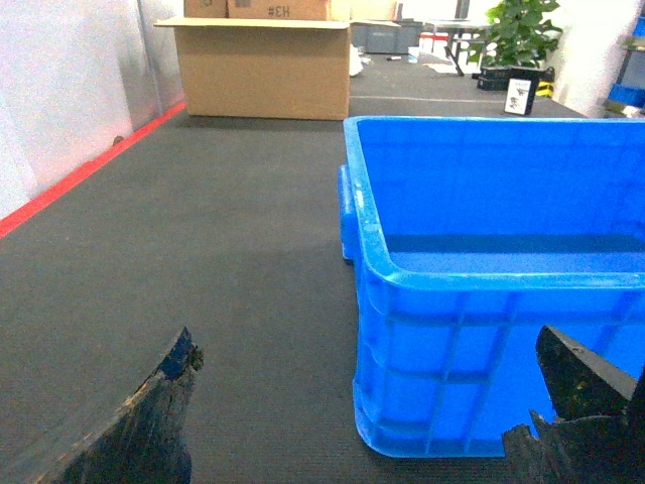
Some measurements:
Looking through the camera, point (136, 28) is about 1015 mm away.
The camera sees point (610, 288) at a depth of 204 mm.
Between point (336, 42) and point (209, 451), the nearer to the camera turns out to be point (209, 451).
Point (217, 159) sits 852 mm from the camera.
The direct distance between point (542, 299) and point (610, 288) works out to 31 mm.
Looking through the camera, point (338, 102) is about 1094 mm away.
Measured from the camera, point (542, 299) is 216 mm away.
